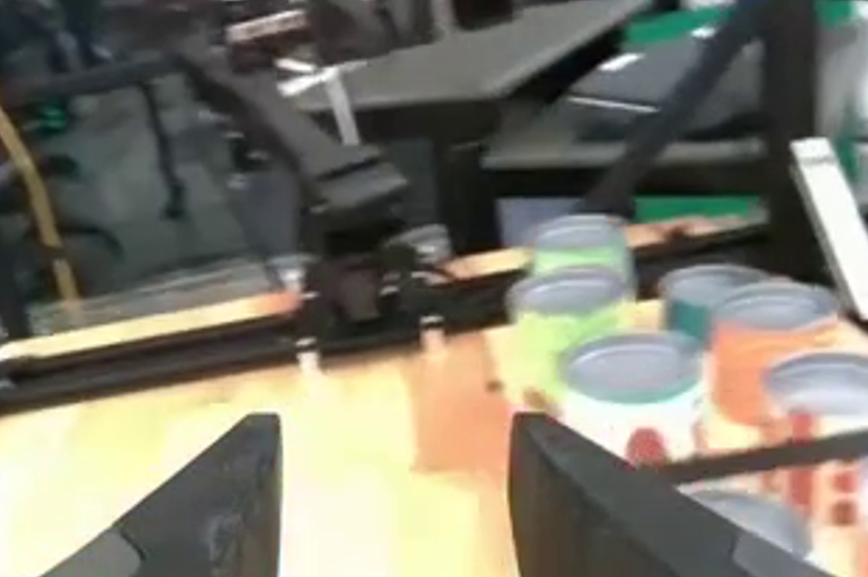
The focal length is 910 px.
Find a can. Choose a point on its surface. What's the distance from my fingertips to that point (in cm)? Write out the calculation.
Where the fingertips would meet: at (392, 447), depth: about 11.0 cm
Can: at (631, 373), depth: about 42.1 cm
Forward = object depth - fingertip depth = 42.1 - 11.0 = 31.1 cm
Right of the fingertips: about 14.0 cm
Down from the fingertips: about 2.1 cm
Total distance = sqrt(forward^2 + right^2 + down^2) = sqrt(31.1^2 + 14.0^2 + 2.1^2) = 34.2 cm
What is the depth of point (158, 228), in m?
3.87
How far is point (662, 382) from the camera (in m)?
0.41
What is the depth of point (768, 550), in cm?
7.1
